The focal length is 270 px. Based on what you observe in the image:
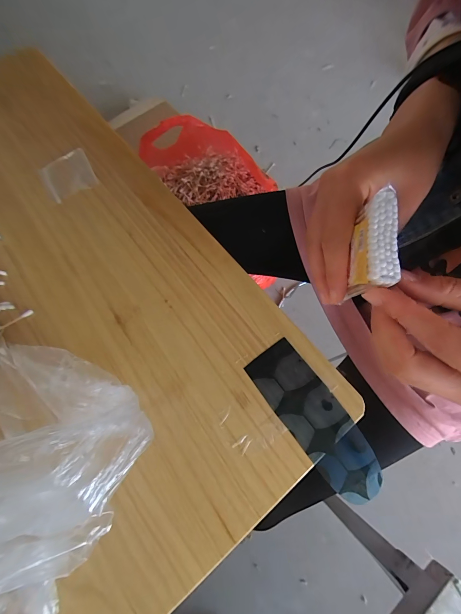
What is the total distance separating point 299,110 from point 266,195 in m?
1.124

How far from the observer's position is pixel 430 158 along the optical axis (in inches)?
7.36

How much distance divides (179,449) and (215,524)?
74mm

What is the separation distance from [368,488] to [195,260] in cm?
31.4

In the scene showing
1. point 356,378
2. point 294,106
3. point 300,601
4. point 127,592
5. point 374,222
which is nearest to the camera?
point 374,222

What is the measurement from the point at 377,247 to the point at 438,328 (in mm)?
54

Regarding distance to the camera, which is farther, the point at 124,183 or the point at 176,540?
the point at 124,183

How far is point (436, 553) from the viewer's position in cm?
67.7

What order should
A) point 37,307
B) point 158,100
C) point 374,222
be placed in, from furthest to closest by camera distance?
point 158,100 > point 37,307 > point 374,222

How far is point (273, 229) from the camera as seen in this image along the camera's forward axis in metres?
0.423

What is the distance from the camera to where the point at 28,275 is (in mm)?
334

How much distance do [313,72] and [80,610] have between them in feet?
6.114

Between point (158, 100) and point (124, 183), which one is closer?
point (124, 183)

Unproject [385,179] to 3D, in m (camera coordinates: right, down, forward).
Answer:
(0.102, -0.084, 0.178)

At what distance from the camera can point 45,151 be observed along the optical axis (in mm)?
413

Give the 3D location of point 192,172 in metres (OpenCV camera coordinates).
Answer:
(-0.102, -0.369, 0.737)

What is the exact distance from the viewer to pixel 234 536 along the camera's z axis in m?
0.252

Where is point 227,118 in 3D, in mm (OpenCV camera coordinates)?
(-13, -989, 1416)

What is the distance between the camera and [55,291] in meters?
0.327

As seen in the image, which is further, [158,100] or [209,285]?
[158,100]

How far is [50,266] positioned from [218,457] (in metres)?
0.300

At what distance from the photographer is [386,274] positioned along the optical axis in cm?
15.7

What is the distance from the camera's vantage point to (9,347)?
0.298 m
